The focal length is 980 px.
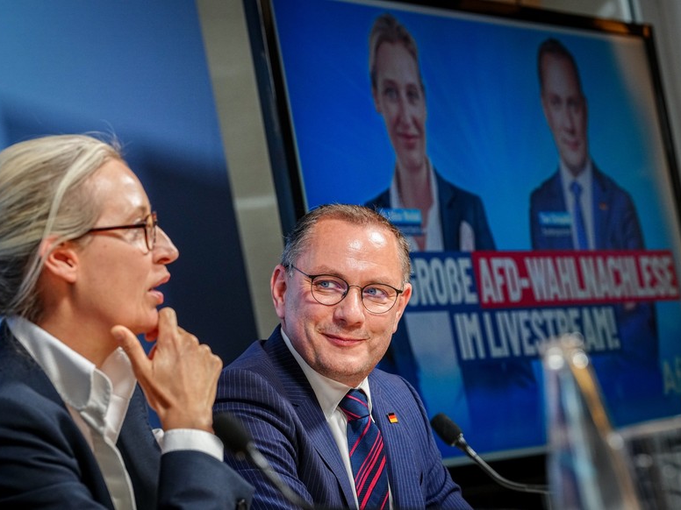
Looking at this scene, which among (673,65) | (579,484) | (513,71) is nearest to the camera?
(579,484)

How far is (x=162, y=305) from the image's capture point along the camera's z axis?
3387 mm

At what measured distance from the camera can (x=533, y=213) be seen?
4.54 meters

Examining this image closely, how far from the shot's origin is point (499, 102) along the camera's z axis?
455 centimetres

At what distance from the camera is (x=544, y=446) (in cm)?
429

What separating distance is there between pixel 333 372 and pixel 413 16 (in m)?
2.21

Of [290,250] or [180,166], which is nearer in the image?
[290,250]

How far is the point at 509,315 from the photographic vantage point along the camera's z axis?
4.37 meters

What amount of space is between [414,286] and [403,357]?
1.00 feet

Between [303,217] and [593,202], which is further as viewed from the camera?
[593,202]

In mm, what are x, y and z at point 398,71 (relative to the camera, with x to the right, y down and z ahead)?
(248, -783, 4167)

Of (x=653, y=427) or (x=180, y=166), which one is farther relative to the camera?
(x=180, y=166)

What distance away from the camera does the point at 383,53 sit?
162 inches

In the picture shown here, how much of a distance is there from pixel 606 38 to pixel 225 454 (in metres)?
3.53

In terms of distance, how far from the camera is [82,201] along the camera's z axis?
6.24 ft

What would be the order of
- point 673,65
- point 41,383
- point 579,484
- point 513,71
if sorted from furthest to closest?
point 673,65 → point 513,71 → point 41,383 → point 579,484

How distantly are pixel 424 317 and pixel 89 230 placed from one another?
2254 millimetres

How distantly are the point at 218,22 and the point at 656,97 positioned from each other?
8.47ft

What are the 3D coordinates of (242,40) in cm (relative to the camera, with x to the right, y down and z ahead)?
(-39, -85, 387)

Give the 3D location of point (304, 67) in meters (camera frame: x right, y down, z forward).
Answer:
(-0.14, -0.73, 3.83)

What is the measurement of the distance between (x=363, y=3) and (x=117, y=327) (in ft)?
8.47

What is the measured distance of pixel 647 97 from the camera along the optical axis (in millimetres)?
5212

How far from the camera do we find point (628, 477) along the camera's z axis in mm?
1011
